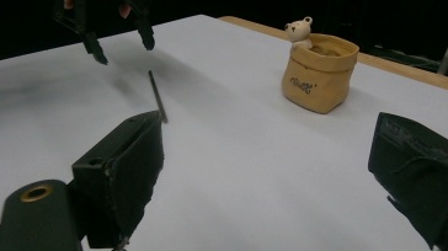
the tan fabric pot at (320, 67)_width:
7.6 centimetres
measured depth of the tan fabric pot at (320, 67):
30.0 centimetres
